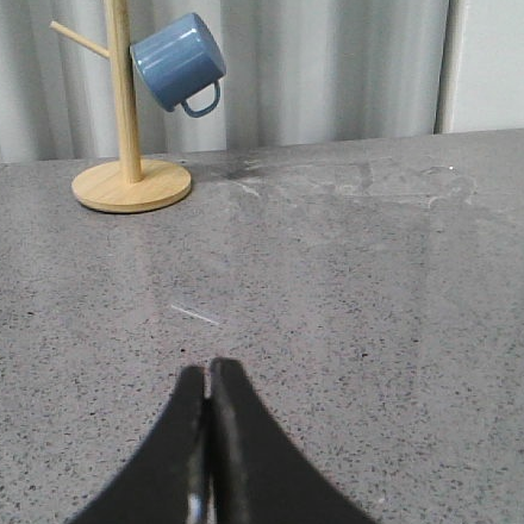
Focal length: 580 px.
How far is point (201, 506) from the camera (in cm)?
7.1
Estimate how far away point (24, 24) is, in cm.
70.7
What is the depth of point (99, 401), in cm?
34.0
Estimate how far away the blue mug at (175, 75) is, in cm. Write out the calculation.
True size ≈ 7.8 cm
Edges: (150, 90), (219, 50)
Size in pixels = √((219 − 150)² + (90 − 50)²) = 80 px
Distance from the camera = focal length × true size / size in pixels = 580 × 7.8 / 80 = 56.5 cm
